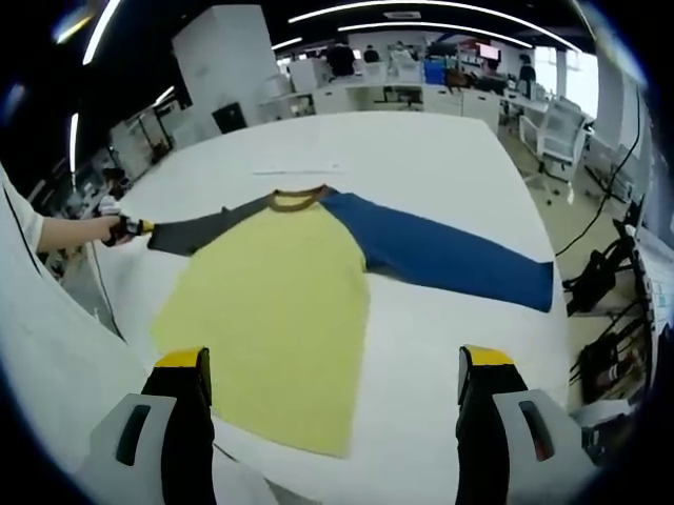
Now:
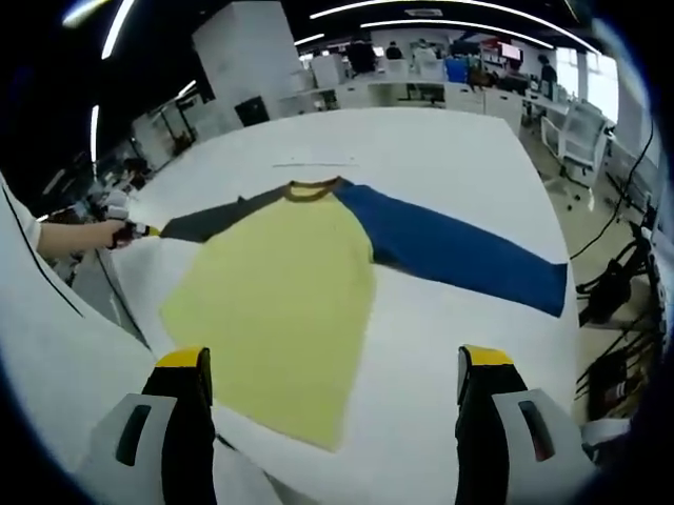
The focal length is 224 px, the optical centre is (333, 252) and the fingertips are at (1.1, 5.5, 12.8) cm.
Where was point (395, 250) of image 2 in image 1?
[387, 258]
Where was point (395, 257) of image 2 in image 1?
[387, 264]
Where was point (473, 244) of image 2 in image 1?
[462, 249]
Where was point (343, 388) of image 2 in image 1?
[345, 397]
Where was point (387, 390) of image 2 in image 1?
[389, 396]
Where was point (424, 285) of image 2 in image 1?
[417, 291]
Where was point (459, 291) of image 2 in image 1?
[451, 295]
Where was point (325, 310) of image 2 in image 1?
[322, 322]
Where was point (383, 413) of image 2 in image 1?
[388, 419]
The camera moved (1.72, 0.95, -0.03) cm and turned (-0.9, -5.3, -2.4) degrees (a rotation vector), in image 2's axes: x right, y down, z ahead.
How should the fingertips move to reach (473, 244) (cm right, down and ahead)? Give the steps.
Same point in image 1: (462, 249)
Lens distortion: too large to triangulate
Depth ≈ 27.4 cm
Right of the camera ≈ 19.9 cm
Down from the camera ≈ -1.2 cm
From the fingertips = (right, down, depth) − fingertips = (19.9, -1.2, 27.4) − (1.1, 5.5, 12.8) = (18.8, -6.7, 14.6) cm
Between the fingers? no
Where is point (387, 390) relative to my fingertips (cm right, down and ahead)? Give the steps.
Same point in image 1: (389, 396)
Lens distortion: too large to triangulate
Depth ≈ 18.8 cm
Right of the camera ≈ 5.3 cm
Down from the camera ≈ 13.8 cm
From the fingertips = (right, down, depth) − fingertips = (5.3, 13.8, 18.8) − (1.1, 5.5, 12.8) = (4.2, 8.3, 6.0) cm
Between the fingers? no
